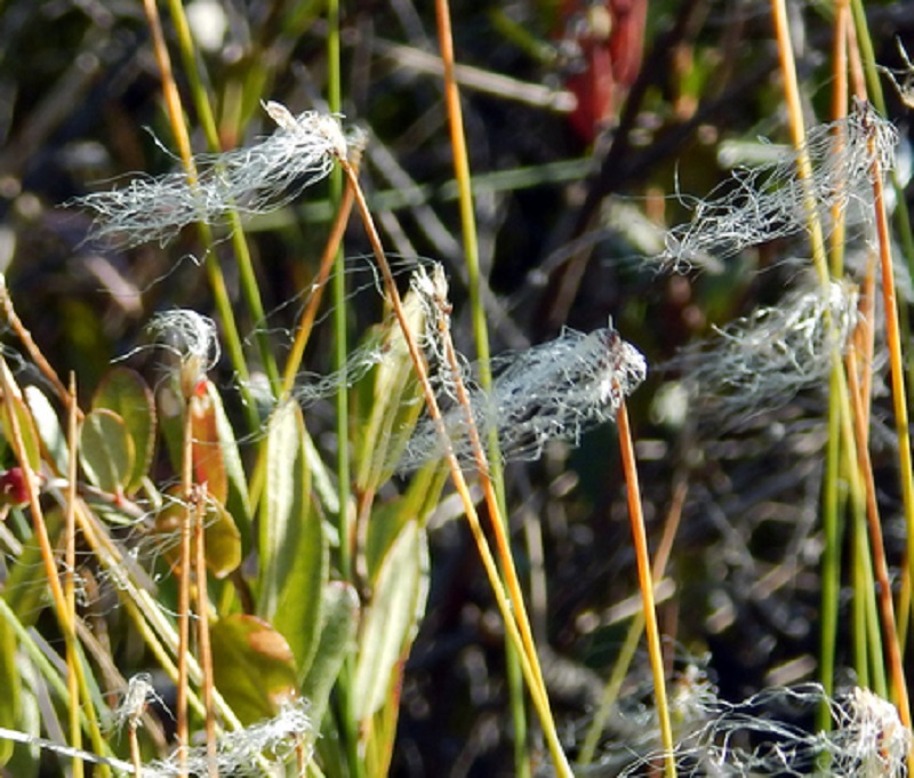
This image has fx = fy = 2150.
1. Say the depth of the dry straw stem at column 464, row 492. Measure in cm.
~18.4 cm.
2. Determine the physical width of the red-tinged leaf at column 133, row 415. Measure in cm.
~0.6 cm.
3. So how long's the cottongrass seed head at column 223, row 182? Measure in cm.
~2.5 cm.
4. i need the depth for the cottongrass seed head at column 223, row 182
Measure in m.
~0.186 m.
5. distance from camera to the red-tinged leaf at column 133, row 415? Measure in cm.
~20.6 cm.
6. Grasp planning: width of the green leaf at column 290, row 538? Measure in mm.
~6 mm.
